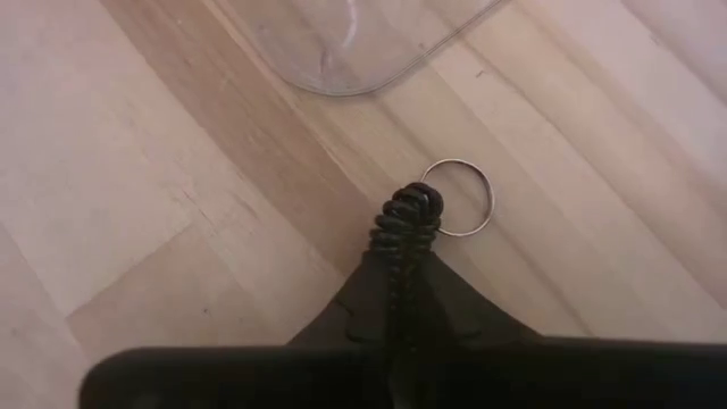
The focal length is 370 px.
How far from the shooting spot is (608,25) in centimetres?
11.3

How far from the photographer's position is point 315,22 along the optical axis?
0.366 feet

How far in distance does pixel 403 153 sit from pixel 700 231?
90 mm

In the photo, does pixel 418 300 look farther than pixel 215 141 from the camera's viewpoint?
No

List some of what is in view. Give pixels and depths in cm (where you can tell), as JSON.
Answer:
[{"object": "black spring keychain", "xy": [406, 227], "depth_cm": 9.9}, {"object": "metal ring", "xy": [457, 195]}]

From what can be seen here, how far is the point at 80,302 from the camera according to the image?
4.05 inches

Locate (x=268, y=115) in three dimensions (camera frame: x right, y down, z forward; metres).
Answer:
(-0.027, -0.027, 0.108)

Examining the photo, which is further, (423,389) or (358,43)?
(358,43)

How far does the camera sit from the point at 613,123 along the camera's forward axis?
0.110 meters

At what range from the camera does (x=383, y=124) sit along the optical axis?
0.109m

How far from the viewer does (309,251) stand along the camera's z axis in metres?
0.104

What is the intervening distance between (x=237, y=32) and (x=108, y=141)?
1.97 inches

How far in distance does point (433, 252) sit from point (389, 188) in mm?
22

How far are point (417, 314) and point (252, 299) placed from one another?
4.6 cm

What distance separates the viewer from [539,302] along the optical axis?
4.07 inches

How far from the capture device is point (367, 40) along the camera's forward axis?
11.1 centimetres

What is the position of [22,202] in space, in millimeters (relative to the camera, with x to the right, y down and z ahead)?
(-98, -1, 105)
